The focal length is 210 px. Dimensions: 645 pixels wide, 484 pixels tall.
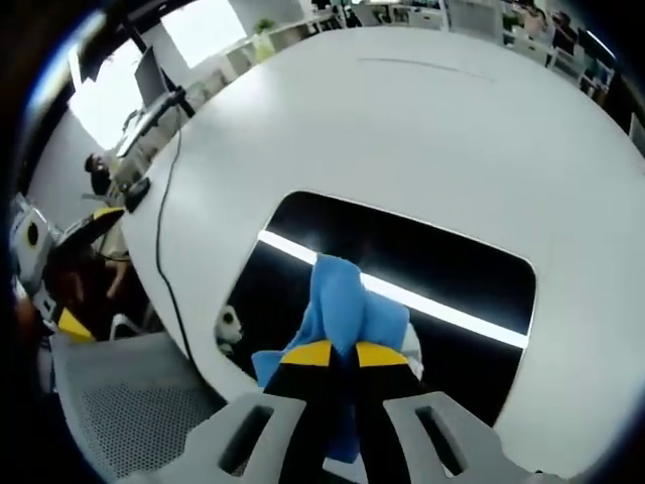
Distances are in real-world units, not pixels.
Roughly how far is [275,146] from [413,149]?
0.162 metres

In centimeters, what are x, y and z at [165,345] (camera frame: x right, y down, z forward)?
(-18.8, 11.1, 16.4)

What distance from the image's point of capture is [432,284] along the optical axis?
0.129 metres

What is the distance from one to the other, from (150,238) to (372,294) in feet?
1.136

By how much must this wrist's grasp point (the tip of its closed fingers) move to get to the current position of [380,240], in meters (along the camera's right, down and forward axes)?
(0.022, -0.060, 0.023)

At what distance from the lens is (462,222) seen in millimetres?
143

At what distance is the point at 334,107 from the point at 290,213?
17.8 cm

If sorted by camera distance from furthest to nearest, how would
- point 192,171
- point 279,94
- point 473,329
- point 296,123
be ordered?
point 279,94, point 192,171, point 296,123, point 473,329

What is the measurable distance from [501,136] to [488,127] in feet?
0.066

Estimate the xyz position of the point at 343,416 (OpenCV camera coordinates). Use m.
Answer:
(0.005, 0.086, 0.082)

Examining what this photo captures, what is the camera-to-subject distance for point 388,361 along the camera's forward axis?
0.083 meters

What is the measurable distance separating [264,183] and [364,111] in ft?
0.499

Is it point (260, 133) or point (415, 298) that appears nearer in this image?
point (415, 298)

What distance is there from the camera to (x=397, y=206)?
162 mm

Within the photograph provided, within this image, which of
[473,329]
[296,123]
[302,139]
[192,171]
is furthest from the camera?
[192,171]

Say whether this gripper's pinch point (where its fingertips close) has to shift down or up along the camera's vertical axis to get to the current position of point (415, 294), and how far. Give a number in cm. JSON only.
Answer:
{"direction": "up", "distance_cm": 2.4}

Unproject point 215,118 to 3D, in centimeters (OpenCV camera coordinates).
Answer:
(-27.1, -29.4, 36.7)

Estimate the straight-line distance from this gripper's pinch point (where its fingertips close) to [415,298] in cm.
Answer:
4.7

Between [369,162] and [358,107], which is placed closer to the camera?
[369,162]

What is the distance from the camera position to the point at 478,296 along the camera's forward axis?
116 mm

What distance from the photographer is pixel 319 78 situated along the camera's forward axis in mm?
313

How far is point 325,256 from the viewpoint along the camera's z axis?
0.435 feet

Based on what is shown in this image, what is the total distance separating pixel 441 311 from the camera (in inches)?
4.73

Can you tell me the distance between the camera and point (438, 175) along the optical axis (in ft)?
0.540

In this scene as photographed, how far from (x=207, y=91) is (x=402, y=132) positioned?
4.747 meters

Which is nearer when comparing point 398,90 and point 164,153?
point 398,90

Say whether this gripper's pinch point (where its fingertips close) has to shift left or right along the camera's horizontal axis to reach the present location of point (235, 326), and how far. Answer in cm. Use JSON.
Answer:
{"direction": "left", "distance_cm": 9.1}
